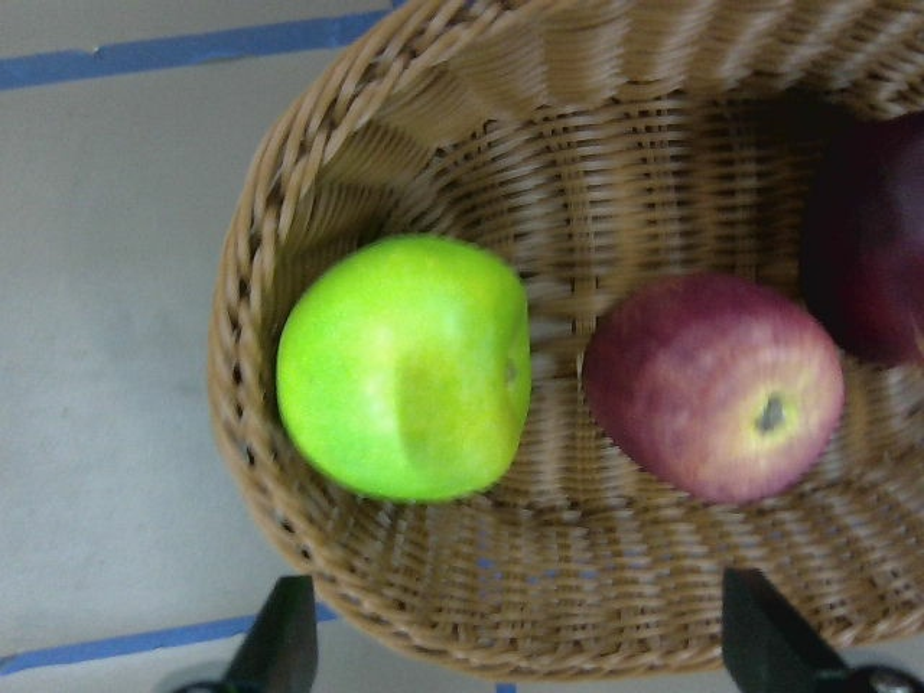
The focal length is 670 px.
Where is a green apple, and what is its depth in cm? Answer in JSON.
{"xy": [404, 368], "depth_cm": 18.8}
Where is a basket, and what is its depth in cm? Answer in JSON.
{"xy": [435, 85], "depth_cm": 19.4}
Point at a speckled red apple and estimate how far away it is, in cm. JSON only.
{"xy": [715, 387], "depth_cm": 20.5}
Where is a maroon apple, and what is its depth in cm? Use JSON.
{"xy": [874, 246], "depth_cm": 20.8}
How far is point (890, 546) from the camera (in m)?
0.274
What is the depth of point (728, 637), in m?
0.142
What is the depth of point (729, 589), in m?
0.140
